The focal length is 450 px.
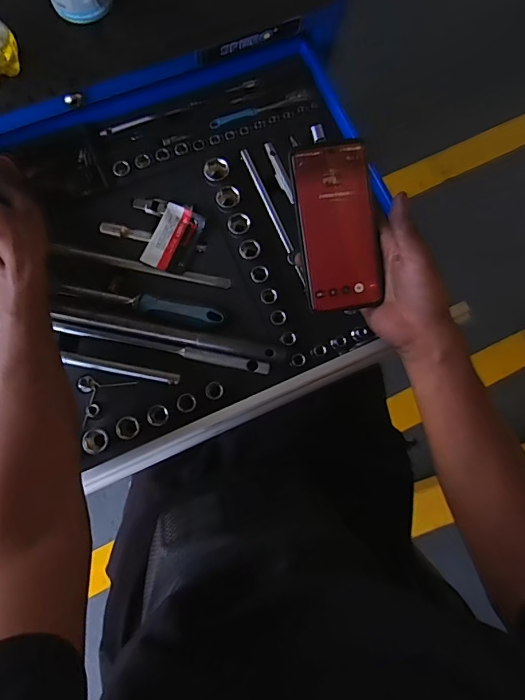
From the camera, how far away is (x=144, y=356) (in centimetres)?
49.5

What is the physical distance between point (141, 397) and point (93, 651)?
27.9 cm

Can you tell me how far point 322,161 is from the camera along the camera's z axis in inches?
16.89

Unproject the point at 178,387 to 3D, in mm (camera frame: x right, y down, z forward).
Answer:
(-91, 38, 486)

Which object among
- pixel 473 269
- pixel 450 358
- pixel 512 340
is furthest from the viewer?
pixel 473 269

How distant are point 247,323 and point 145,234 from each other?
160mm

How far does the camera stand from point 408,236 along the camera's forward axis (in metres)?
0.408

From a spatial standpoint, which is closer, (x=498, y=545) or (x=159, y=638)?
(x=159, y=638)

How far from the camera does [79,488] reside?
374 millimetres

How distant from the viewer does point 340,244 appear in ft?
1.477

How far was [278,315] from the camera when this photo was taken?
19.77 inches

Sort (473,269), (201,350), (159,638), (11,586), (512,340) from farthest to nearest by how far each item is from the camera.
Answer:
(473,269) → (512,340) → (201,350) → (159,638) → (11,586)

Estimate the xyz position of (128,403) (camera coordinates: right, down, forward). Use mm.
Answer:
(-143, 55, 480)

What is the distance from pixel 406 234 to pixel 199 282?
0.232 meters

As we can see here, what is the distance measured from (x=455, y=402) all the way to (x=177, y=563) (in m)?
0.306

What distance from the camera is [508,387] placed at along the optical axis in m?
1.651

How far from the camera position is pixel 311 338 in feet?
1.648

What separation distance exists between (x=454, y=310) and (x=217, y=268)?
0.897ft

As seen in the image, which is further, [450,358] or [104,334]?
[104,334]

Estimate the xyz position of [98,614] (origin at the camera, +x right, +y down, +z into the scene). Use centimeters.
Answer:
(-19.1, 30.4, 54.1)

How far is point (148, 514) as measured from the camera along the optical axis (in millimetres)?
569

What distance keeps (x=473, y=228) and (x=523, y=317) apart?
367 millimetres

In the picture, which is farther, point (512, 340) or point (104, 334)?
point (512, 340)
